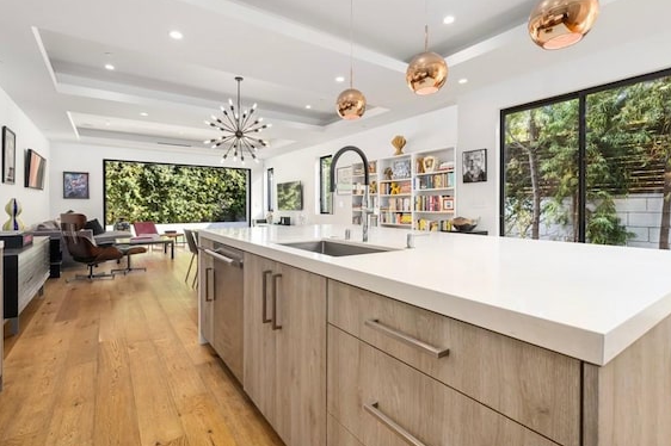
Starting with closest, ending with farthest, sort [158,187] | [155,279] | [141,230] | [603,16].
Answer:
[603,16] < [155,279] < [141,230] < [158,187]

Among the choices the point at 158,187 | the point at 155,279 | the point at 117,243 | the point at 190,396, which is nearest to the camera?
the point at 190,396

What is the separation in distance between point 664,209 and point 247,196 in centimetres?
990

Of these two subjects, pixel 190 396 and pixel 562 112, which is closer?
pixel 190 396

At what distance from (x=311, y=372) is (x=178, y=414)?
104 centimetres

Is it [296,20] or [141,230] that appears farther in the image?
[141,230]

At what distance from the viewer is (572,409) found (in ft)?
1.96

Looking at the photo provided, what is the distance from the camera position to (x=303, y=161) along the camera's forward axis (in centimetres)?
924

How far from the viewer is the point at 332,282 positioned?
1174mm

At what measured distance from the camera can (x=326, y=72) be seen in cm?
403

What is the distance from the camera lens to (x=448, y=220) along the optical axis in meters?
5.53

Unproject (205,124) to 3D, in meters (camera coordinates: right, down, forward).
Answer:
(-2.48, -1.89, 6.41)

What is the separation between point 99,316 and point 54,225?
12.0ft

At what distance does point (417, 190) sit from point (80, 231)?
5486 millimetres

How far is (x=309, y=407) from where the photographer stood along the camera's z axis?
132 cm

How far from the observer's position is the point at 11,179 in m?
4.33

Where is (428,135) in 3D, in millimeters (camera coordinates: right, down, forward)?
(1557, -1494, 5866)

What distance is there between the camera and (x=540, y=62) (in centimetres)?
384

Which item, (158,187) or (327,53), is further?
(158,187)

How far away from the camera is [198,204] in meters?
10.2

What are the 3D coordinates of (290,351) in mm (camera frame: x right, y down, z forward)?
(-187, 526, 1427)

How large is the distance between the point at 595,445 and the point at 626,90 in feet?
14.2

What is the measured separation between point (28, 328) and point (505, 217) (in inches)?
213
